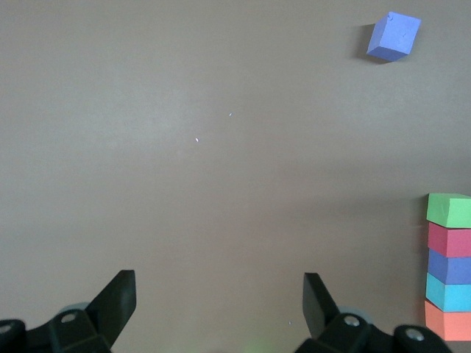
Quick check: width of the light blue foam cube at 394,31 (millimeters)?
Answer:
~78 millimeters.
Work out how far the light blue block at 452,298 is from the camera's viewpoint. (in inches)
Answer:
~23.0 inches.
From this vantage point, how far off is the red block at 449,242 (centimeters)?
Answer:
~57.1 centimeters.
